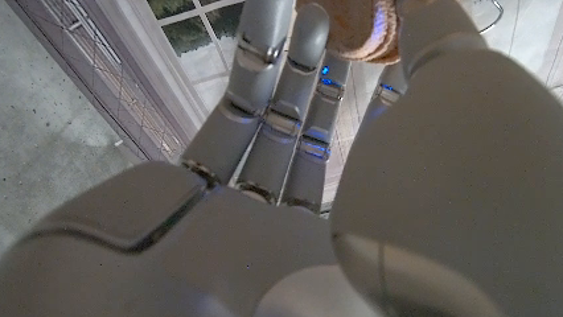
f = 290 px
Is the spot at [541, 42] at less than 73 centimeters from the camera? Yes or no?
Yes.
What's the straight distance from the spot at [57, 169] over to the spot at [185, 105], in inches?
Around 11.4 inches.
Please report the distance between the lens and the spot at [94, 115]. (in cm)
Around 82.2 centimeters.
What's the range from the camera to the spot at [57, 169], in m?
Around 0.690 meters.
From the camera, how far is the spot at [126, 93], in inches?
Around 25.4 inches.
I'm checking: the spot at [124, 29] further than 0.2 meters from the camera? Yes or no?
Yes.
